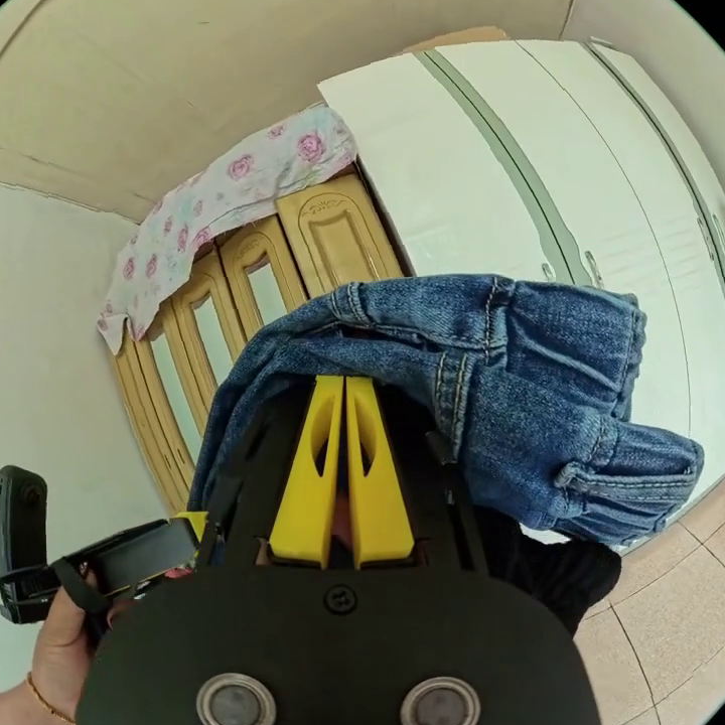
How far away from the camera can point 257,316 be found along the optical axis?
1.210 m

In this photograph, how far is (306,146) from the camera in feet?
3.181

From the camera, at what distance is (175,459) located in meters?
1.346

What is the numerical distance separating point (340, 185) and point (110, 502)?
6.849 feet

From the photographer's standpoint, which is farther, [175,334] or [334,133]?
[175,334]

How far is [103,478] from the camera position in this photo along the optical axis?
112.7 cm

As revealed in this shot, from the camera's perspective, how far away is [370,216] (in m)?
1.072

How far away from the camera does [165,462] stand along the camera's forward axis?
1.358 metres

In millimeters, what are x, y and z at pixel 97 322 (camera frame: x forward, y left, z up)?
(1402, 1822, 310)

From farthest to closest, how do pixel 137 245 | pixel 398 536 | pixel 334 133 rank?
pixel 137 245
pixel 334 133
pixel 398 536

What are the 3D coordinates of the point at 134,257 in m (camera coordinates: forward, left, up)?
(1.294, 1.360, 0.664)

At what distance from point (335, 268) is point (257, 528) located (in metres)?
1.127

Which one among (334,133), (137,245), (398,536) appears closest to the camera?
(398,536)

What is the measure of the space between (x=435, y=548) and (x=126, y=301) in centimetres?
198.1

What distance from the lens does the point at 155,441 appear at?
1368 mm

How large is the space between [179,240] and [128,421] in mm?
1220

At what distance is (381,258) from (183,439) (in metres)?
1.400

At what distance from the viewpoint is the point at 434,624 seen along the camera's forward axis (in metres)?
0.038

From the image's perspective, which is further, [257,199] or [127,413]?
[127,413]

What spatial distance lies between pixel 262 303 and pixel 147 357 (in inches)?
33.43

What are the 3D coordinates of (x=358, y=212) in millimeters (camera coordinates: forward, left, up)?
(1070, 7, 612)

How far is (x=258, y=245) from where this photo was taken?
3.779ft

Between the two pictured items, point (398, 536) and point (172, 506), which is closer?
point (398, 536)
